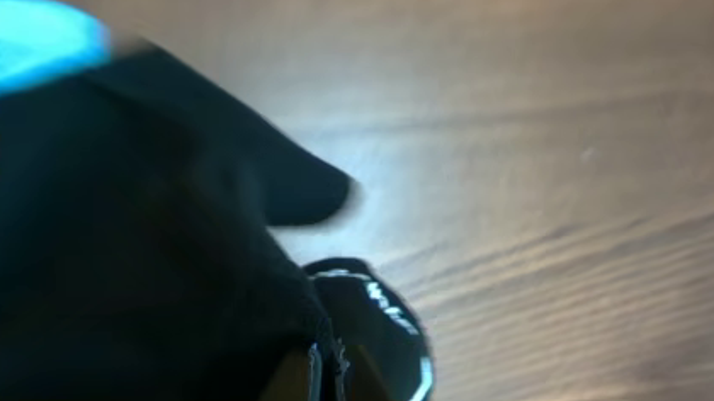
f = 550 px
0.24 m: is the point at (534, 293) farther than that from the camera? yep
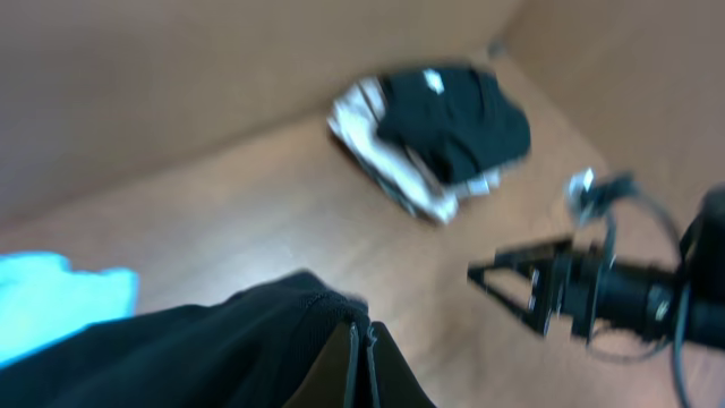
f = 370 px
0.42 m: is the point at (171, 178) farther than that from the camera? yep
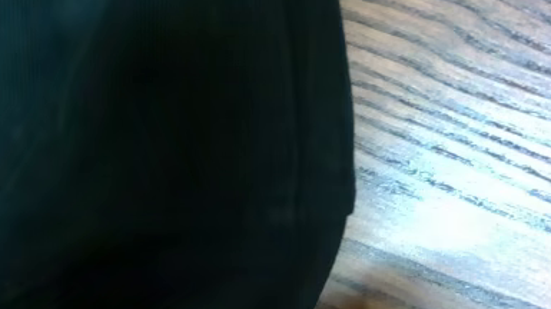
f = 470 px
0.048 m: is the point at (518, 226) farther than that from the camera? yep
